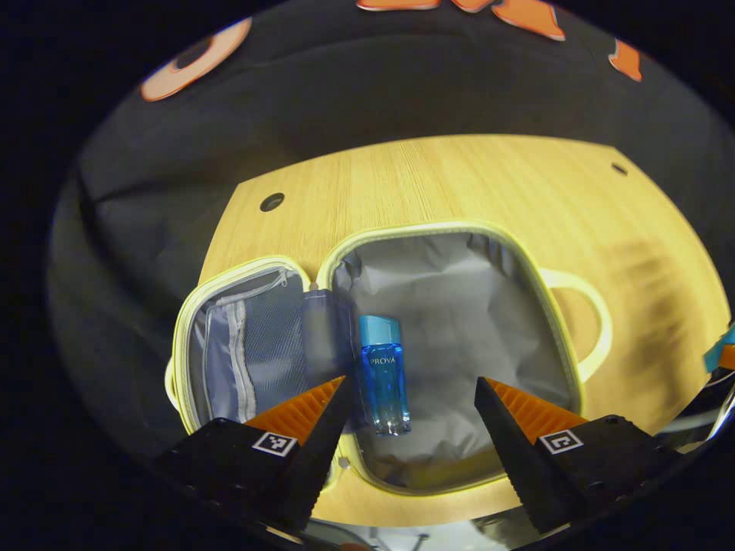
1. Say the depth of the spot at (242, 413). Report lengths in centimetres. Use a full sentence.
The camera sees the spot at (242, 413) at a depth of 22.8 centimetres.
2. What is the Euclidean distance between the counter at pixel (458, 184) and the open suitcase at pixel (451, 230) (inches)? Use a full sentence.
Taking depth into account, the counter at pixel (458, 184) and the open suitcase at pixel (451, 230) are 7.7 inches apart.
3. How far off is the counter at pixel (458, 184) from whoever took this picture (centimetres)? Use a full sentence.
In this image, the depth of the counter at pixel (458, 184) is roughly 39.4 centimetres.
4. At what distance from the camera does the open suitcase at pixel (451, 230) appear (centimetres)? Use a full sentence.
The range from the camera to the open suitcase at pixel (451, 230) is 26.5 centimetres.
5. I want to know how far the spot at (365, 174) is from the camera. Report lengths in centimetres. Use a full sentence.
The spot at (365, 174) appears at a camera distance of 45.9 centimetres.
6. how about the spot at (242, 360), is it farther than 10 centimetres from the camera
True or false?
true
